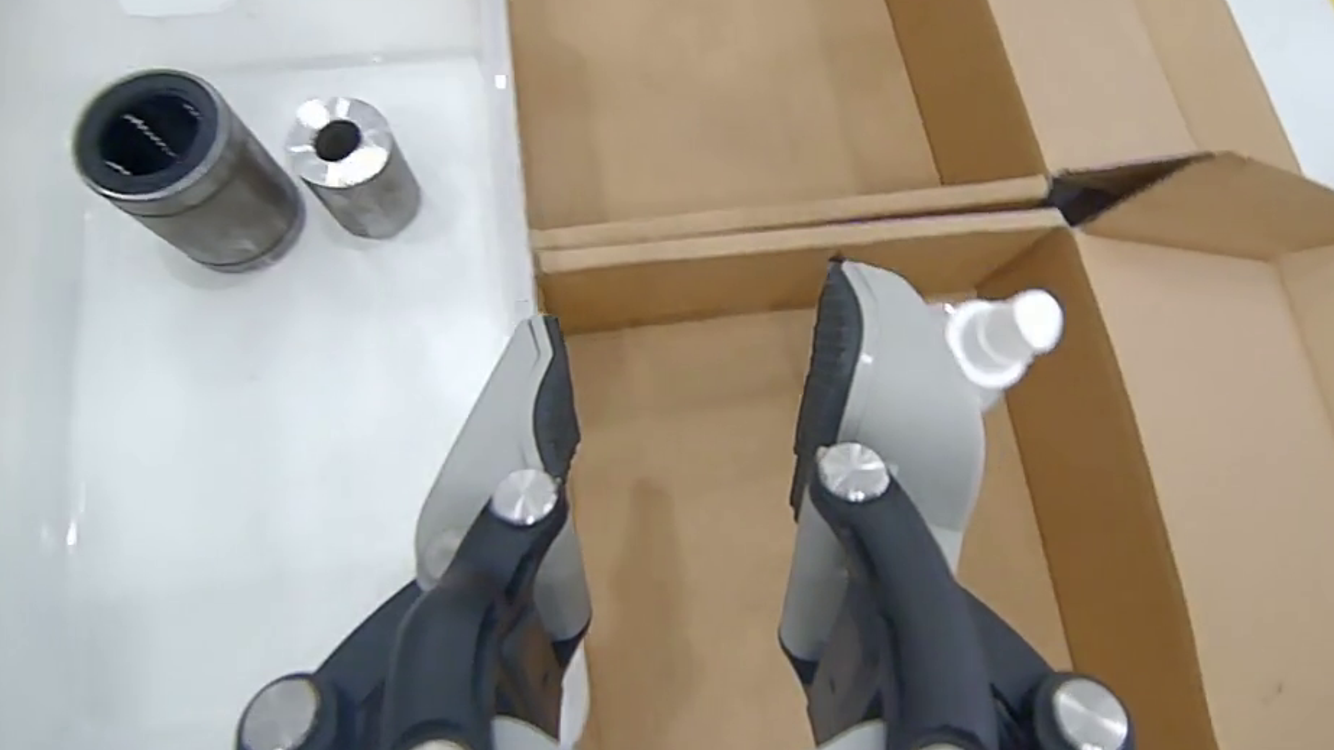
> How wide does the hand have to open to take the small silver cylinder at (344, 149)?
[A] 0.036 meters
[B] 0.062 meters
A
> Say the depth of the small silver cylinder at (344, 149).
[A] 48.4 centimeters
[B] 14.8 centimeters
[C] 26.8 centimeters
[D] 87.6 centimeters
C
